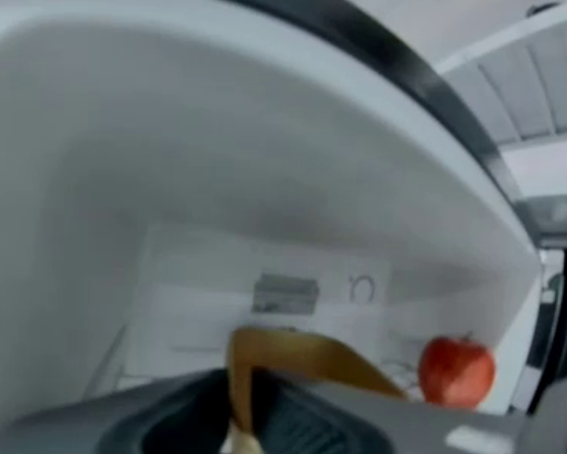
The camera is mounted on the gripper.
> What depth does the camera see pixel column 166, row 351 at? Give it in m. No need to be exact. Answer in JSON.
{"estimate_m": 0.19}
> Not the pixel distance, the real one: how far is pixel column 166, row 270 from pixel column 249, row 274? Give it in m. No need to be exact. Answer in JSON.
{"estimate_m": 0.09}
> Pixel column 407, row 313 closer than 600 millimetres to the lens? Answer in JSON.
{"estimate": true}
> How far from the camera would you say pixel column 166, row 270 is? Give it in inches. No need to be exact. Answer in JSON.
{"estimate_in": 8}
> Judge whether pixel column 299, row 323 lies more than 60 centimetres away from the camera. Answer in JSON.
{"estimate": false}
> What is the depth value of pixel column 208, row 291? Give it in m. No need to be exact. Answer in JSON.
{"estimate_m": 0.22}
